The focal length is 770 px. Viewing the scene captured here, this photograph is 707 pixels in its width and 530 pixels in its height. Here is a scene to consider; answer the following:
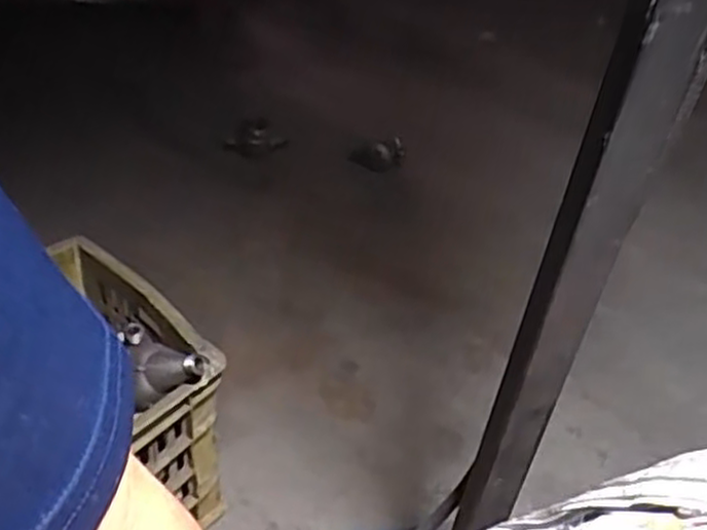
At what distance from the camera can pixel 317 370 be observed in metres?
1.301

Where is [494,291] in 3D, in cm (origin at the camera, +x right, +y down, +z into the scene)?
(26.5, 4.9, 144.9)

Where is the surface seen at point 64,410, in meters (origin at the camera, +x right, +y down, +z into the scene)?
(-0.083, 0.042, 0.221)

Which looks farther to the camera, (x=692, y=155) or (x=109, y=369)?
(x=692, y=155)

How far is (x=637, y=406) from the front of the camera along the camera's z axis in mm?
1347

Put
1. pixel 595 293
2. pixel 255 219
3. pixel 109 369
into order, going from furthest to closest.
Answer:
pixel 255 219 → pixel 595 293 → pixel 109 369

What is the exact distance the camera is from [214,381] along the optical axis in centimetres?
90.0

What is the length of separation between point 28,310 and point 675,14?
0.403 metres

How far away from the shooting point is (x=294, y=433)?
46.74 inches

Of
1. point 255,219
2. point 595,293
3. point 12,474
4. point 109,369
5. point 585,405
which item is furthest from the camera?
point 255,219

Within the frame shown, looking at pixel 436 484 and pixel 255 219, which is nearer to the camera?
pixel 436 484

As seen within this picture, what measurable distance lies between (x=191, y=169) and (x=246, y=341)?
47.4cm

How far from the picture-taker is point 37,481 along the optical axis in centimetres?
21.1

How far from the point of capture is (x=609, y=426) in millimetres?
1297

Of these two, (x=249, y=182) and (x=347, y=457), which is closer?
(x=347, y=457)

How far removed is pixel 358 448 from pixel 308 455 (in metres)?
0.079

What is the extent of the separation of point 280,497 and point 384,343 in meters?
0.351

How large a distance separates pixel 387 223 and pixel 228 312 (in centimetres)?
38.4

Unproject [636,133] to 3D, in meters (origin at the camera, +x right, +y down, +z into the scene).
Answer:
(0.187, -0.087, 0.511)

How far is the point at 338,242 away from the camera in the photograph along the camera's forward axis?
1588 mm

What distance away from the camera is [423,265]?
1478 mm

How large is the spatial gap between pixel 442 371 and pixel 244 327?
0.374 meters

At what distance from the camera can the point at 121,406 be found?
24.9 cm
